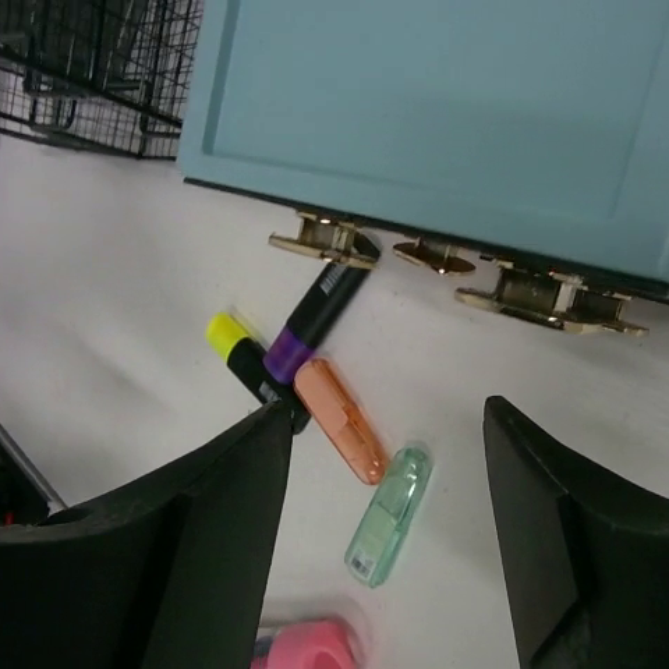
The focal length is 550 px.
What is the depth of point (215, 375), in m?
0.406
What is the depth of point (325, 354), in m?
0.343
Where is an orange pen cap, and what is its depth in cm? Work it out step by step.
Position in the image: (322, 390)
Opposite edges: (304, 364), (381, 480)
Size in pixels = √((381 - 304)² + (480 - 364)²) = 139 px
True size ≈ 8.4 cm
Depth = focal length · true size / size in pixels = 550 · 8.4 / 139 = 33.2 cm
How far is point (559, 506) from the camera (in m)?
0.077
